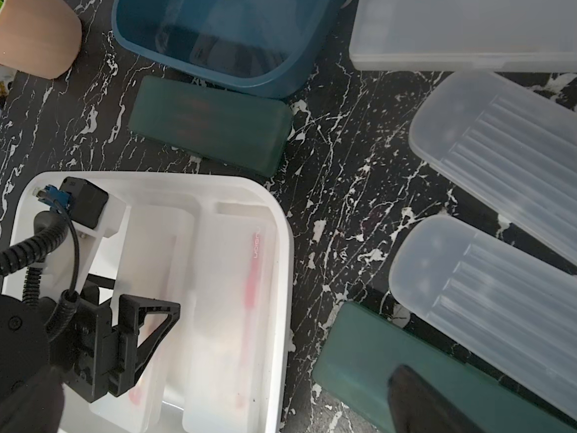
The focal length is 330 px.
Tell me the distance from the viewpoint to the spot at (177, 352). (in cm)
32.9 centimetres.
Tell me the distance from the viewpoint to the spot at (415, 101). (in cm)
31.4 centimetres.
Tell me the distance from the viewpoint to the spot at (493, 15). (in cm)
26.2 centimetres.
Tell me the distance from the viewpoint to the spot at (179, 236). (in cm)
34.0 centimetres.
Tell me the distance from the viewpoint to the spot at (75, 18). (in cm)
41.8 centimetres.
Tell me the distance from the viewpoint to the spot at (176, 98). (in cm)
35.6 centimetres.
